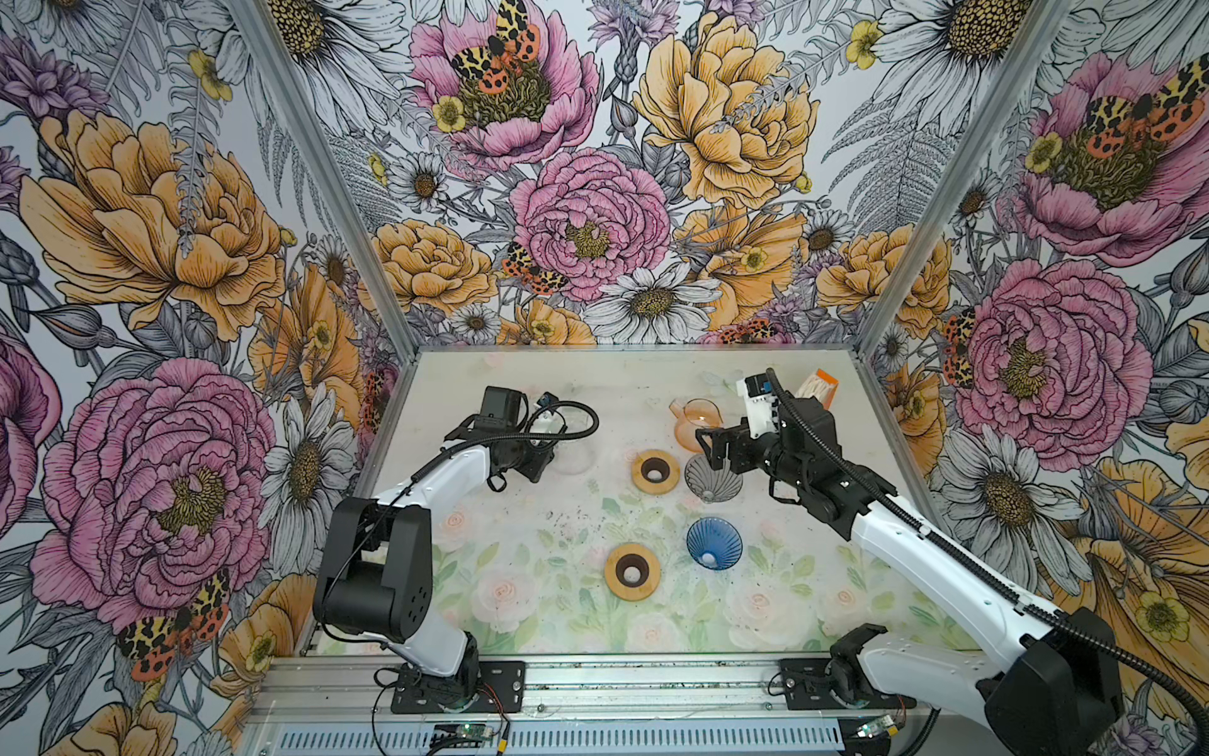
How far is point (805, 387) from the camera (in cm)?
101.8
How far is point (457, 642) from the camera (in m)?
0.642
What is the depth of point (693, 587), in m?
0.860
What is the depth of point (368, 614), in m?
0.455
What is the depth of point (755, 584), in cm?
86.3
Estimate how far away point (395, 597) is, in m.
0.455
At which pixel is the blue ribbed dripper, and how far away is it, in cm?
(716, 545), 87.0 cm
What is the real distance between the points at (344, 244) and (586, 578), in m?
0.830
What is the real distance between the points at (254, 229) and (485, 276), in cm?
44.9
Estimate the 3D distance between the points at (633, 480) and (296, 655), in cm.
66.6
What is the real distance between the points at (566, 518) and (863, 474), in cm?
55.7
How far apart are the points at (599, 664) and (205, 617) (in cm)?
56.8
